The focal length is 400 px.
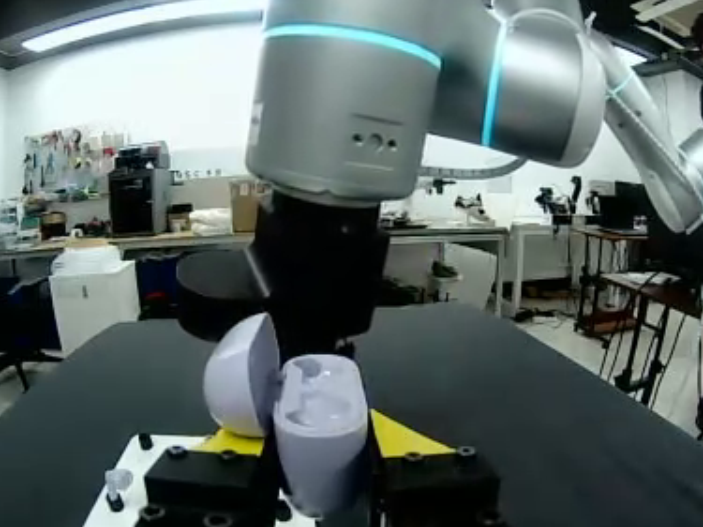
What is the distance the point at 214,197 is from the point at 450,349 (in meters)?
2.693

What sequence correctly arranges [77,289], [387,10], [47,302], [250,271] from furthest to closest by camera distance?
[47,302] → [77,289] → [250,271] → [387,10]

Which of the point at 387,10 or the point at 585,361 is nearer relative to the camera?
the point at 387,10

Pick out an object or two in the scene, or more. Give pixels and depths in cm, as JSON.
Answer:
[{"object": "case", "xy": [304, 421], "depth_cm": 9.4}]

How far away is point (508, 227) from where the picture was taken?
2518 millimetres

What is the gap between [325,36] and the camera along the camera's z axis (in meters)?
0.154

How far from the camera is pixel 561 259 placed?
3.349 m

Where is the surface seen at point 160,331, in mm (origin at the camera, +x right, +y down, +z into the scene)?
(-316, 113, 597)

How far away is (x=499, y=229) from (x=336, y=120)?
8.153 ft

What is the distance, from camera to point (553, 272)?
336.5 centimetres

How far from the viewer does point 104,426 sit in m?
0.311

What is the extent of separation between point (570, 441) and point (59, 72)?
4110 mm

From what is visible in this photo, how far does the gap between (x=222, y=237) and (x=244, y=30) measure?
71.79 inches

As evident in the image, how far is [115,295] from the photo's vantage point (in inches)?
73.12

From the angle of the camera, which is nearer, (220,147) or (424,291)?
(220,147)

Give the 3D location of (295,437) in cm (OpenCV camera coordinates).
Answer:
(-1.3, 4.3, 9.0)

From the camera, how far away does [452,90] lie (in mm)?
211

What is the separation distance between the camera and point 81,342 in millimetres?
1833
